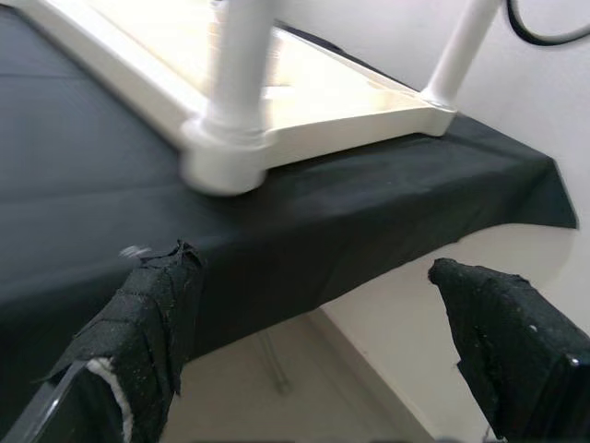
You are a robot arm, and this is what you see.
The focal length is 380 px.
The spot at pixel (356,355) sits 92 cm from the camera.
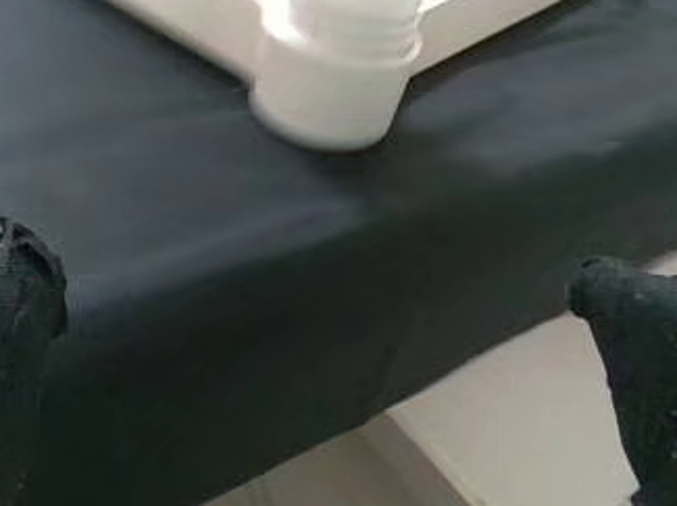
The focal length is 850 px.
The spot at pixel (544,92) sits 33 cm from the camera.
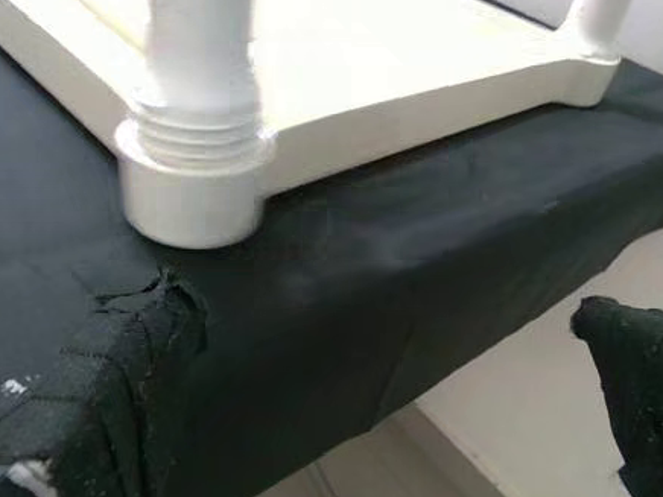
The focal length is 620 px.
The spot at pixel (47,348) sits 17 cm from the camera.
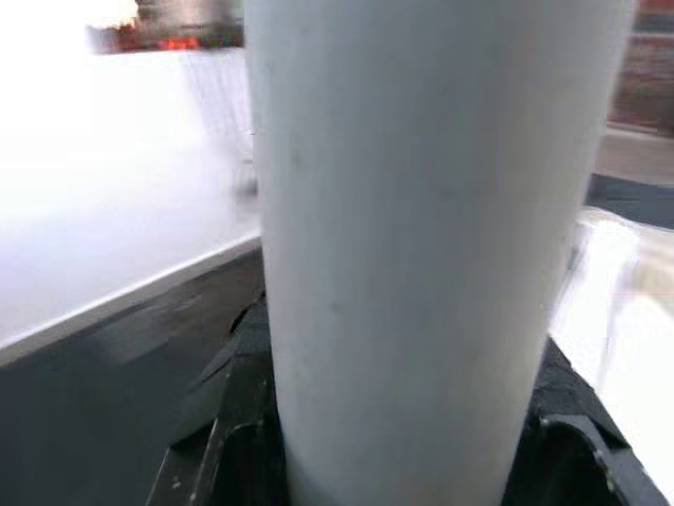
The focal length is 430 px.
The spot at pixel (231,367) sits 7 cm from the camera.
